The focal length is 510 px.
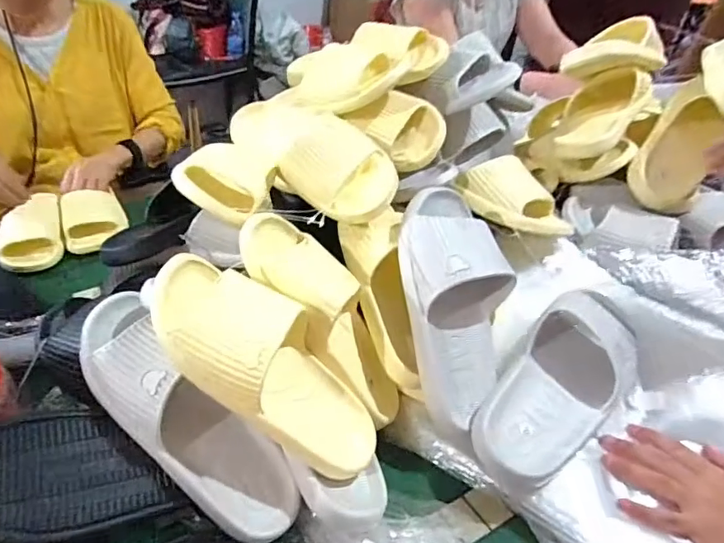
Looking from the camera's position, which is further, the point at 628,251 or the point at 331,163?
the point at 628,251

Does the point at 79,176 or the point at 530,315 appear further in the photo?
the point at 79,176

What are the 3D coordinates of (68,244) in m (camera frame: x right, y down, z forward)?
(-0.478, -0.044, 0.774)

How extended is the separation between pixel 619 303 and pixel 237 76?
7.365ft

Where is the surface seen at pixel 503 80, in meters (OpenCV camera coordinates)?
(0.189, -0.265, 0.759)

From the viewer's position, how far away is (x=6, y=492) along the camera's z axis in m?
0.376

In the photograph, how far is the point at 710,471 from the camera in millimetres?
521

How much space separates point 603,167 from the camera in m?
0.809

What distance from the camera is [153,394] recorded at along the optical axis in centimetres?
42.2

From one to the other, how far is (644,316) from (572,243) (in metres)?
0.136

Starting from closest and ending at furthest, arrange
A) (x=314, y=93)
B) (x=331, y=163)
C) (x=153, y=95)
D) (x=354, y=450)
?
(x=354, y=450)
(x=331, y=163)
(x=314, y=93)
(x=153, y=95)

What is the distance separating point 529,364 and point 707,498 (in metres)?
0.182

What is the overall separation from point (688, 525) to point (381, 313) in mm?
327

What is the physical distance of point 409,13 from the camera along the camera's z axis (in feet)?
4.591

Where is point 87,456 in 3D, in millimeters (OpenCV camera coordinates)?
(-247, 166, 423)

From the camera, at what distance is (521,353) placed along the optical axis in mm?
567

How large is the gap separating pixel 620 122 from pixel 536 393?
17.26 inches

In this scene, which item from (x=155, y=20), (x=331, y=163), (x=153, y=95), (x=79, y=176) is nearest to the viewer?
(x=331, y=163)

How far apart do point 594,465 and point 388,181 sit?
35.2 cm

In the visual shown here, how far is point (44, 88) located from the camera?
0.895 meters

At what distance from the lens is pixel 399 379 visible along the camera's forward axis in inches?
21.16

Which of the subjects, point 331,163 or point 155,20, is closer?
point 331,163

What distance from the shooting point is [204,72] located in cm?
237.4
